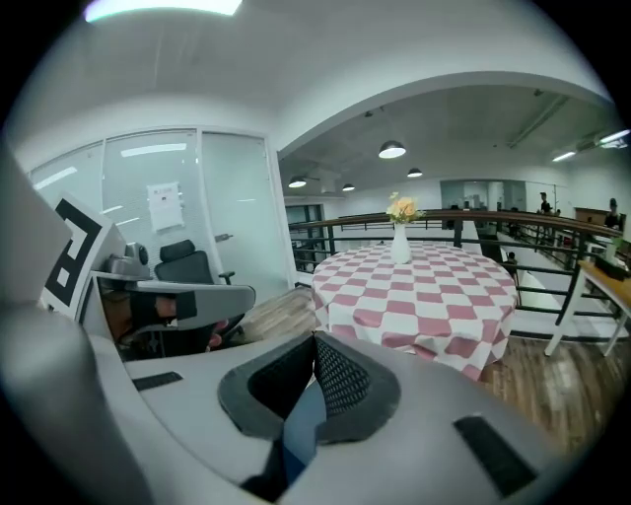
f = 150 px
**Question:** How far does the point at [277, 159] lie from the point of view of this shot? (in centimeters) A rough figure will do. Don't use digits.
**Answer:** one hundred ninety-two centimetres

**Question:** Which one is farther, camera-wise: the table ahead located at [424, 287] or the point at [348, 261]?
**Answer:** the point at [348, 261]

**Question:** Depth to the point at [332, 269], please. (in centimeters) A rough figure will do. Don't use digits.
**Answer:** seventy-seven centimetres

